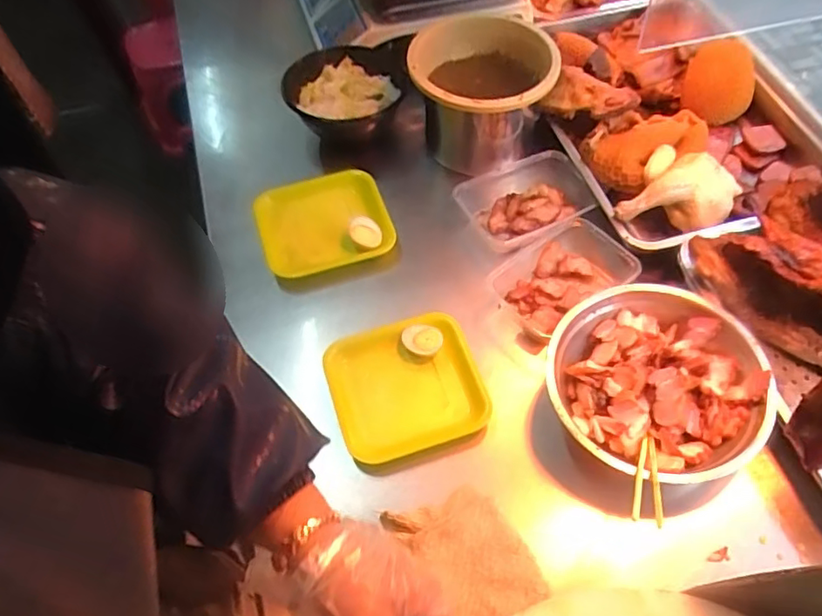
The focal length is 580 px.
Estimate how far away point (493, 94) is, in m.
0.72
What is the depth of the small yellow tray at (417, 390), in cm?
62.1
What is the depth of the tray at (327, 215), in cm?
72.4
